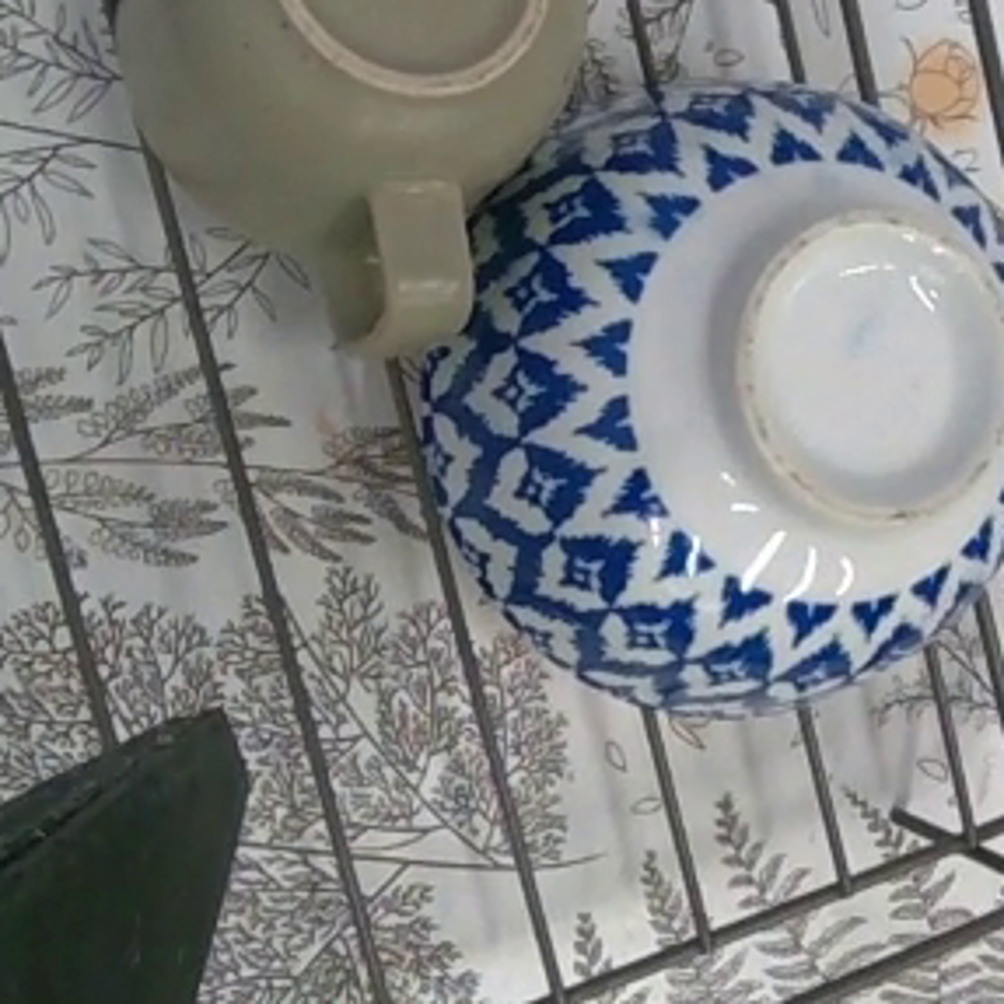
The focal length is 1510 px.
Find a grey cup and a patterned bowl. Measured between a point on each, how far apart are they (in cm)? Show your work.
Grey cup: pixel (351, 15), depth ≈ 19.9 cm
Patterned bowl: pixel (743, 372), depth ≈ 22.0 cm
Offset in the image plane ≈ 6.9 cm
Depth offset = 22.0 - 19.9 = 2.1 cm
Distance = √(offset in the image plane² + depth offset²) = √(6.9² + 2.1²) = 7.2 cm
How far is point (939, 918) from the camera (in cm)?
33.0
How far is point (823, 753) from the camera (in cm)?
31.8
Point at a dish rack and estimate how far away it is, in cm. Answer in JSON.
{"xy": [949, 830], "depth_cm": 31.4}
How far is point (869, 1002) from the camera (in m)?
0.323
